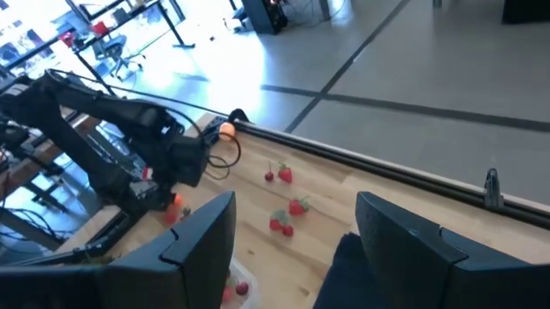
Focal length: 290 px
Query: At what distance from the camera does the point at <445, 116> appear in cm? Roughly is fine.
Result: 181 centimeters
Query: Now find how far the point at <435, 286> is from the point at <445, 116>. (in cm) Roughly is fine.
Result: 205 centimeters
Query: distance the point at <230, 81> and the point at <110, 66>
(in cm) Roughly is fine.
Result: 275 centimeters
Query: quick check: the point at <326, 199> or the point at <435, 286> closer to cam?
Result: The point at <435, 286>
